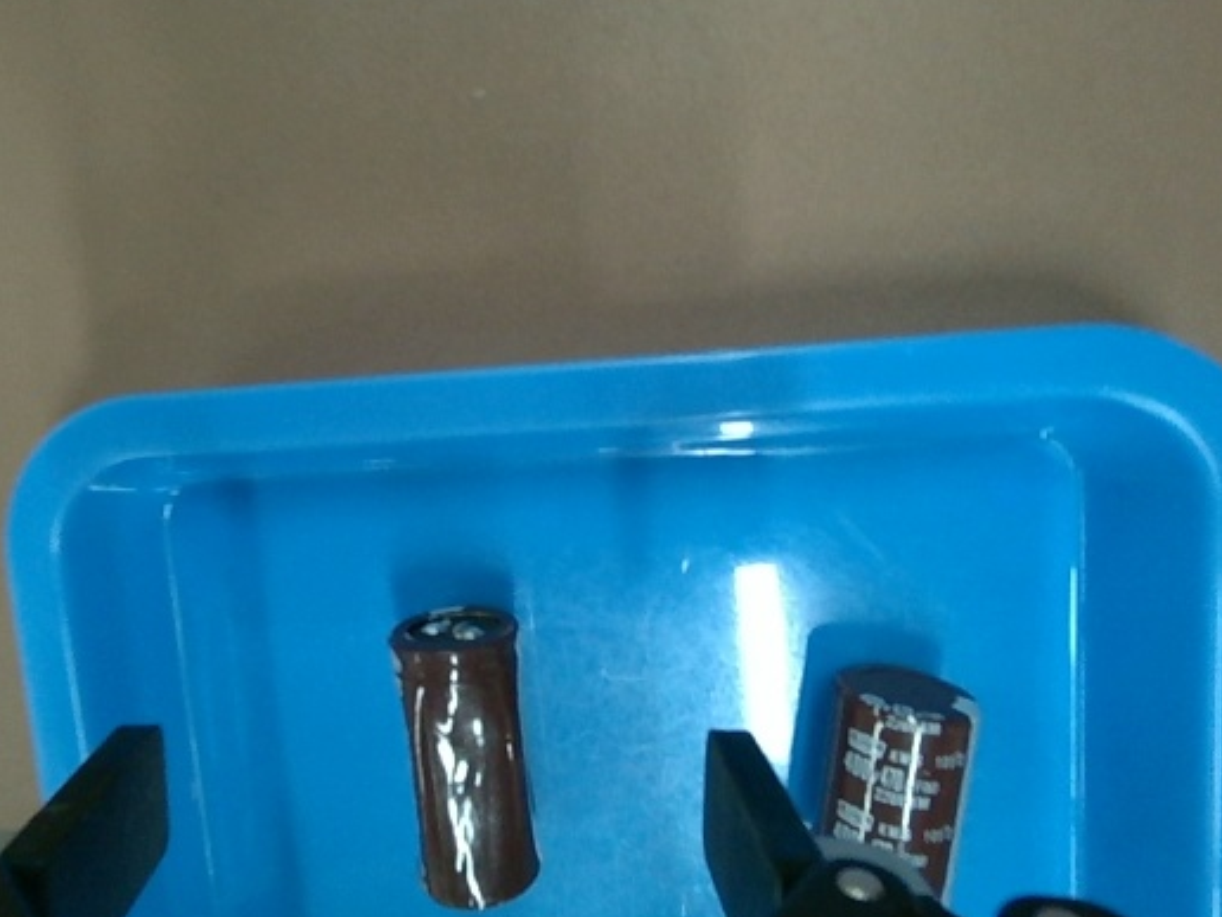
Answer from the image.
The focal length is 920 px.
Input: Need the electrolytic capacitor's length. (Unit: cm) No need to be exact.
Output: 7 centimeters.
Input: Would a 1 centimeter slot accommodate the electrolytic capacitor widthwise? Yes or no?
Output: No.
